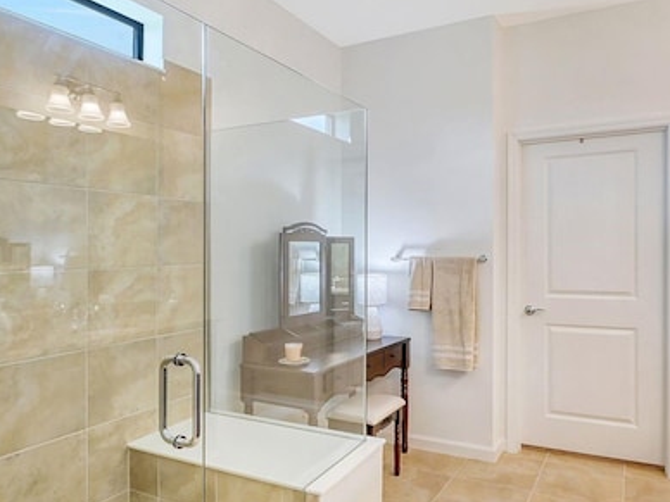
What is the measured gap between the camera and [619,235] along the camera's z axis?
2824 millimetres

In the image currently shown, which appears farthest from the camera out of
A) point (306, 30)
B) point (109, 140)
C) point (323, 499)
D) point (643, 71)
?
point (306, 30)

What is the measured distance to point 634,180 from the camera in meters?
2.78

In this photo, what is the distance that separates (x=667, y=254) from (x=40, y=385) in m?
3.04

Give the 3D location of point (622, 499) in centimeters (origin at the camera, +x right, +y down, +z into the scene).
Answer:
(149, 128, 245)

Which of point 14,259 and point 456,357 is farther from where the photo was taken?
point 456,357

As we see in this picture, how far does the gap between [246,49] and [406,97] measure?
138 cm

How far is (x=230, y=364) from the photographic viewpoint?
222 cm

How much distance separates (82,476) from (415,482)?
166 cm

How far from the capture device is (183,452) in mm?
1945

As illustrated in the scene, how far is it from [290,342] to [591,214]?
196 cm

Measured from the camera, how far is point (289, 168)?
235 cm

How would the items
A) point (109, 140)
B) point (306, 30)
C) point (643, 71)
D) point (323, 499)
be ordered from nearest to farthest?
1. point (323, 499)
2. point (109, 140)
3. point (643, 71)
4. point (306, 30)

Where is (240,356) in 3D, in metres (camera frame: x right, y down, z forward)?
(-0.40, 0.46, 2.26)

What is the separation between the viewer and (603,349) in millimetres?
2884

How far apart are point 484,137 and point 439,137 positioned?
30 centimetres

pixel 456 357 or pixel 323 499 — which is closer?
pixel 323 499

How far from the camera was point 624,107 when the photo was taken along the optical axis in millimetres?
2755

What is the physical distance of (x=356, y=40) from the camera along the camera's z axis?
3.40m

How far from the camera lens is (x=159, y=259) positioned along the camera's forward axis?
2.22 metres

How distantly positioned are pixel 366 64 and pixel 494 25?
0.89 m

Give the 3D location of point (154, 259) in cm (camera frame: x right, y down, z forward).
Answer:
(-75, 3, 220)

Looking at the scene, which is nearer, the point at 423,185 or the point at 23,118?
the point at 23,118
